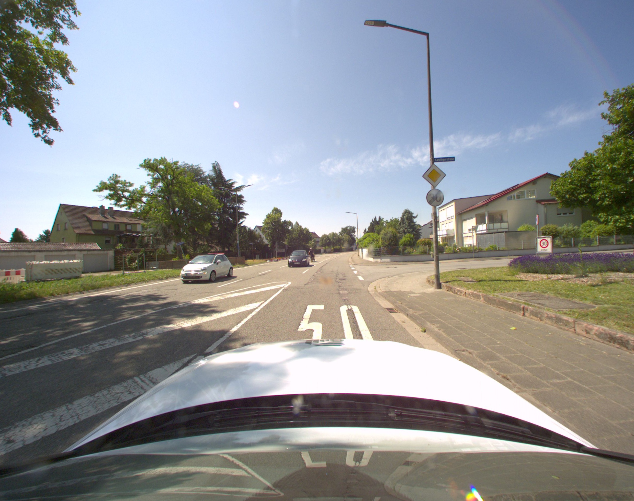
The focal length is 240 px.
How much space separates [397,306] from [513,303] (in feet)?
7.93

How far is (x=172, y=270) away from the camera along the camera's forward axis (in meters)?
17.9

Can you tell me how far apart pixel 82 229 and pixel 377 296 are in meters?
56.3

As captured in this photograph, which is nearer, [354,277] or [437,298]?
[437,298]

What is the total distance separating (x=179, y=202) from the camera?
104 ft

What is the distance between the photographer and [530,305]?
453 centimetres

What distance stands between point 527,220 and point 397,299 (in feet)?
119

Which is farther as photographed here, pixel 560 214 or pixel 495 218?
pixel 495 218

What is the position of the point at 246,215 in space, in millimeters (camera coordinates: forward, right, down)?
(48661, -15397, -6859)

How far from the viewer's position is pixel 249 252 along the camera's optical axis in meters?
49.5

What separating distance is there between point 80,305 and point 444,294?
1127cm

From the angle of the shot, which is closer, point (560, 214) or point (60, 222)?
point (560, 214)

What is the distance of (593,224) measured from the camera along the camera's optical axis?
28.0 meters

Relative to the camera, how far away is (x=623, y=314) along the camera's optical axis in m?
3.65

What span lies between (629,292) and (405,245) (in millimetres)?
20435

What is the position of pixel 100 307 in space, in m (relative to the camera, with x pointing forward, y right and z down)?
(6.96, -6.50, 1.69)

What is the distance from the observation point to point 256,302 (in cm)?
715

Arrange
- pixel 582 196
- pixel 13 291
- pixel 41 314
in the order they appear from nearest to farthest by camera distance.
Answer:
1. pixel 41 314
2. pixel 13 291
3. pixel 582 196

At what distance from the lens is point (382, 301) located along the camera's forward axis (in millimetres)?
7089

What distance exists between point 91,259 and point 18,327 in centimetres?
3118

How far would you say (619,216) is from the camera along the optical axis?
2406 centimetres

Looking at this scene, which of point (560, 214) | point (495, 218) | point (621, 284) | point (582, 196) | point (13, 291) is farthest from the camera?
point (495, 218)

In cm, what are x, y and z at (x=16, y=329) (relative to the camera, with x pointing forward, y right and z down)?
(501, -645, 167)
